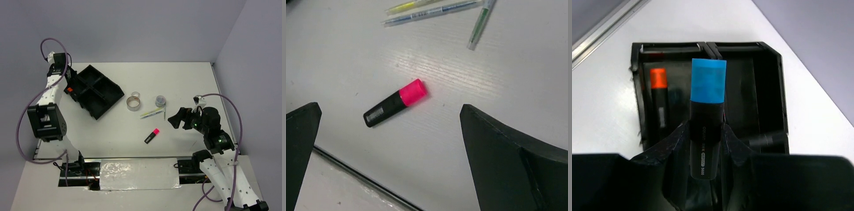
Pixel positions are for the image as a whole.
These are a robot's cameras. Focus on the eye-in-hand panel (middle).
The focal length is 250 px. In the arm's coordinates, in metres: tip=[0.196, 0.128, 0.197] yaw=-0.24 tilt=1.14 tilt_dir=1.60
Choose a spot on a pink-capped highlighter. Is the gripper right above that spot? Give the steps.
Pink-capped highlighter: pixel (396, 102)
Spot straight below the gripper: (470, 117)
Gap right in the image: about -0.095 m
Gap up in the image: about 0.021 m
Image right, in the arm's axes = (cos(yaw), sin(yaw)) = (cos(-0.24), sin(-0.24)) = (0.971, -0.238)
Image up, in the arm's axes = (-sin(yaw), cos(yaw)) = (0.238, 0.971)
Move = gap right * image right + gap up * image up = -0.095 * (0.971, -0.238) + 0.021 * (0.238, 0.971) = (-0.087, 0.043) m
New position = tip + move = (0.196, 0.128) + (-0.087, 0.043) = (0.109, 0.171) m
Distance to move = sqrt((-0.087)^2 + 0.043^2) = 0.097 m
Lined up (within 0.02 m)? 0.097 >= 0.02, so no
